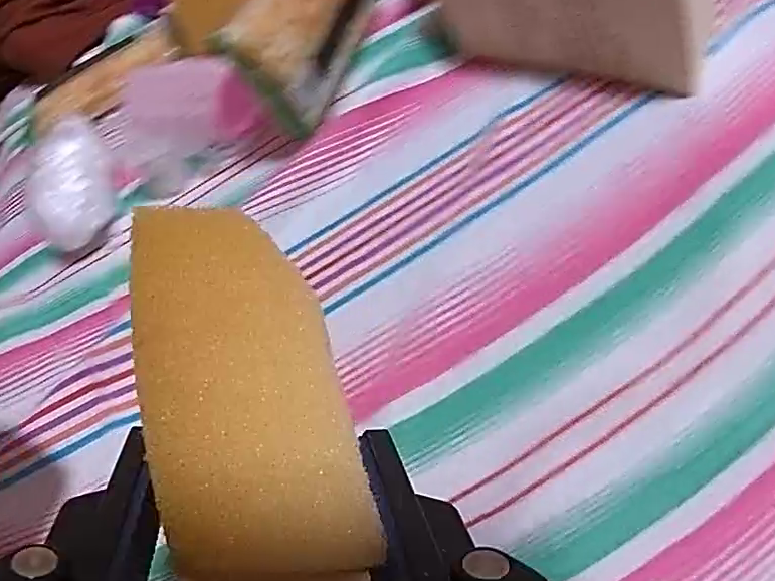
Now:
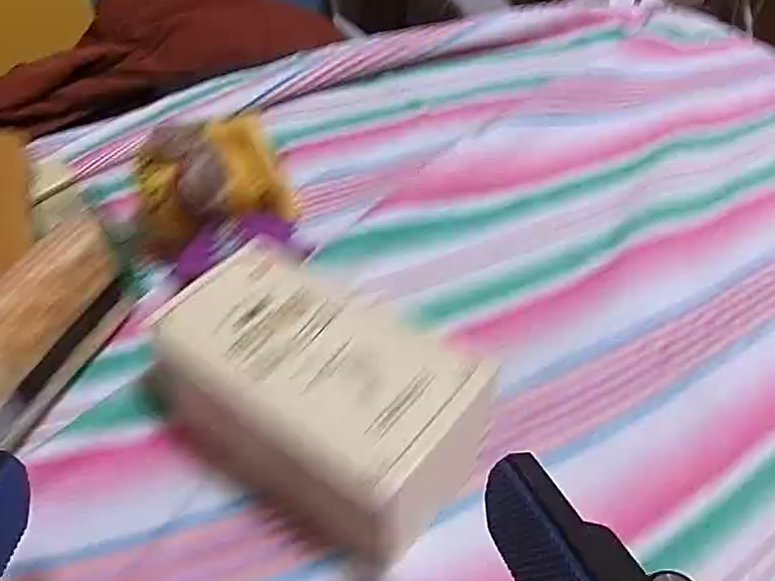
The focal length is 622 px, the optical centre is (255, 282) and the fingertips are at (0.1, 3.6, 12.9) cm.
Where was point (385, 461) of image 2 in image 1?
out of view
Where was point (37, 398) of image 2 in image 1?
[329, 73]
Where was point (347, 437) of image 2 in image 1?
out of view
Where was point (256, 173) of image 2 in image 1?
out of view
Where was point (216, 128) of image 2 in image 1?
out of view
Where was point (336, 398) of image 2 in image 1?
out of view
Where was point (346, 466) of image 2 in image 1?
out of view
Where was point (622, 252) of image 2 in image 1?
out of view
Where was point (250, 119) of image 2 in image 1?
out of view
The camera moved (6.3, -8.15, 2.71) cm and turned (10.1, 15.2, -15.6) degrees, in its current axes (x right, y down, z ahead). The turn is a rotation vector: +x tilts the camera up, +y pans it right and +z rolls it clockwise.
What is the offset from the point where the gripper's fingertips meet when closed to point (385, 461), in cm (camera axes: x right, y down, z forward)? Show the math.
Match in image 1: out of view, so can't triangulate
Estimated depth ≈ 14.2 cm
Right of the camera ≈ 3.1 cm
Down from the camera ≈ 4.3 cm
From the fingertips = (right, down, depth) - fingertips = (3.1, 4.3, 14.2) - (0.1, 3.6, 12.9) = (3.0, 0.7, 1.3) cm
Would the fingertips close on that exact spot? maybe
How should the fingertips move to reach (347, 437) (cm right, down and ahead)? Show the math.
Match in image 1: out of view, so can't triangulate
Estimated depth ≈ 14.9 cm
Right of the camera = (x - centre x) · depth / focal length = (347 - 255) · 14.9 / 622 = 2.2 cm
Down from the camera = (y - centre y) · depth / focal length = (437 - 282) · 14.9 / 622 = 3.7 cm
From the fingertips = (right, down, depth) - fingertips = (2.2, 3.7, 14.9) - (0.1, 3.6, 12.9) = (2.1, 0.1, 2.0) cm
Would the fingertips close on that exact spot? no
